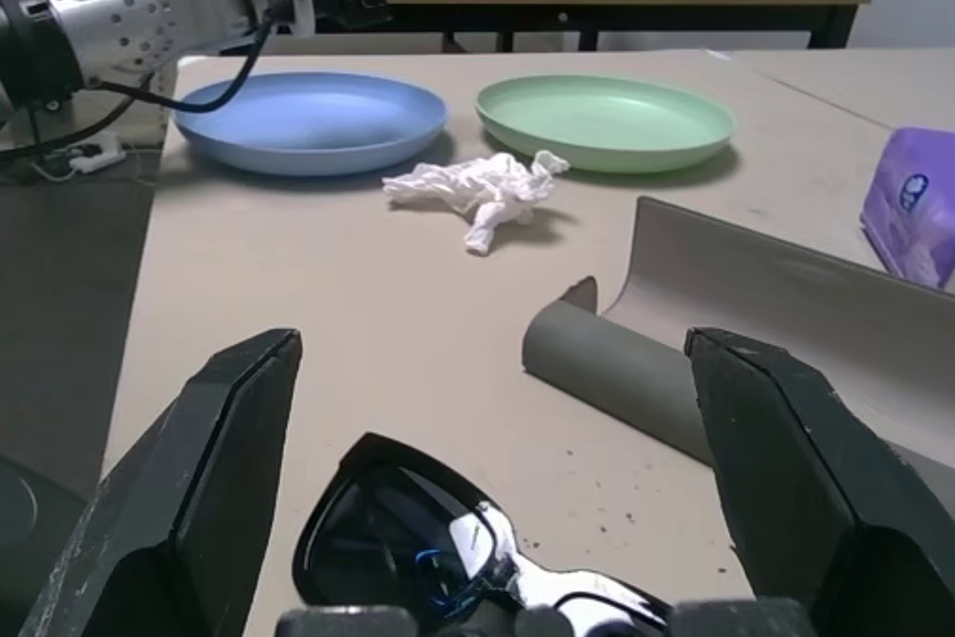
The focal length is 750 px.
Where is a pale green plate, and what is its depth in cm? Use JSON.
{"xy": [609, 123], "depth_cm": 57.2}
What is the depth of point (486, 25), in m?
1.251
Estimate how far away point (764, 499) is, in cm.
9.6
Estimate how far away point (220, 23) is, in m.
0.429
